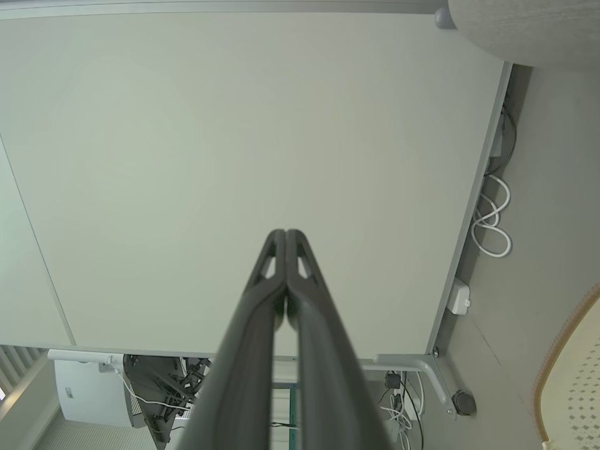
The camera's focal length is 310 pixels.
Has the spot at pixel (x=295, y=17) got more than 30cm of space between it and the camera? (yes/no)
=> yes
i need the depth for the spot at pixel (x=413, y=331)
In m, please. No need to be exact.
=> Roughly 0.97m.
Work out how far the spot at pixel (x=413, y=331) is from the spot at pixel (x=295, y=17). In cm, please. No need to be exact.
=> The distance is about 91cm.
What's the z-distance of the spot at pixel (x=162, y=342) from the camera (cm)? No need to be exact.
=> Roughly 98cm from the viewpoint.
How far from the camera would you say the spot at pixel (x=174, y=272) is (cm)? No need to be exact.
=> I'd say 86cm.
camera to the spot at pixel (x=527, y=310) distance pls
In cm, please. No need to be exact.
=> Around 68cm.
